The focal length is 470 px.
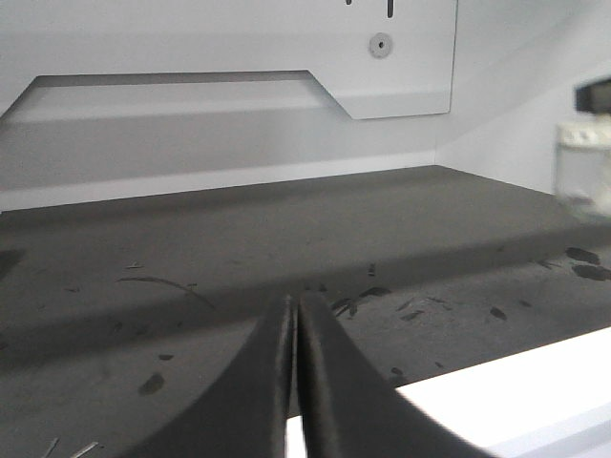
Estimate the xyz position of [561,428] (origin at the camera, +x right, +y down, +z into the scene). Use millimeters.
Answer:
(172, 140, 303)

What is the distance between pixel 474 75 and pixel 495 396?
851 millimetres

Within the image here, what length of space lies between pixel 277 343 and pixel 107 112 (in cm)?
88.5

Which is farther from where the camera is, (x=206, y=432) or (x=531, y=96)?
(x=531, y=96)

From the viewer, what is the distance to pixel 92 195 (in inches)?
35.87

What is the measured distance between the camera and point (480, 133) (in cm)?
102.9

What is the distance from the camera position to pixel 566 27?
2.651 feet

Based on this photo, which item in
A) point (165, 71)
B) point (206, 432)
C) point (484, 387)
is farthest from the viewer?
point (165, 71)

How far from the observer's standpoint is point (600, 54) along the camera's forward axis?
756 millimetres

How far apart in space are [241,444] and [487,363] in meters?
0.348

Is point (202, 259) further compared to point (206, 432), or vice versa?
point (202, 259)

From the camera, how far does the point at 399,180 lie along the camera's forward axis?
1.008m

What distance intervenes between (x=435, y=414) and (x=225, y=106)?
0.760 meters

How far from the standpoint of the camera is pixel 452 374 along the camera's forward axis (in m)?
0.349

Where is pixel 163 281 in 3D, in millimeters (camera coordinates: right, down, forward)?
(-151, 84, 561)

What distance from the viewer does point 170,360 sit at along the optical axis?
1.339 ft

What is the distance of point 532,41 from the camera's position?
0.879 meters

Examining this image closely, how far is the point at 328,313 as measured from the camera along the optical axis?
0.102m

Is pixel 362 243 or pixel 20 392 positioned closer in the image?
pixel 20 392

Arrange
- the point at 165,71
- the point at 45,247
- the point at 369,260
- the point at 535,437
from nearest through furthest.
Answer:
the point at 535,437 → the point at 369,260 → the point at 45,247 → the point at 165,71

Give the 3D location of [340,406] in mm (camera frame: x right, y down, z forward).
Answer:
(7, 29, 70)

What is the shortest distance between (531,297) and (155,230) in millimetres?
527

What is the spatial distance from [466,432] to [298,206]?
0.574 m
